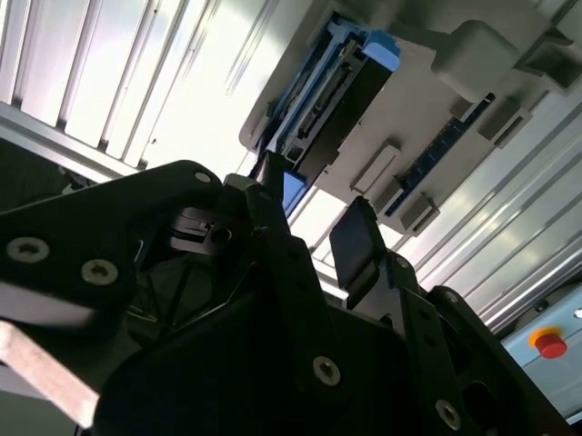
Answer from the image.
Question: Say the depth of the surface at (441, 276).
Answer: 42.8 cm.

Question: Compute the depth of the surface at (41, 284) in camera coordinates.
Answer: Depth: 5.8 cm.

Question: Find the distance between the surface at (482, 113) and the surface at (206, 57).
Answer: It comes to 24.7 cm.

Question: what's the gap in depth from the surface at (342, 244) to the surface at (206, 57)
Answer: It's 16.0 cm deeper.

Question: Give the depth of the surface at (482, 113) relative to the camera.
Answer: The surface at (482, 113) sits about 31.9 cm away.

Question: please estimate depth for the surface at (494, 283)
Answer: Maybe 43.3 cm.

Question: What's the distance from my viewpoint to the surface at (375, 310)?
Answer: Its depth is about 10.7 cm.

Question: Measure the straight-line distance from the surface at (375, 310) to the surface at (441, 276).
Answer: Roughly 36.0 cm.

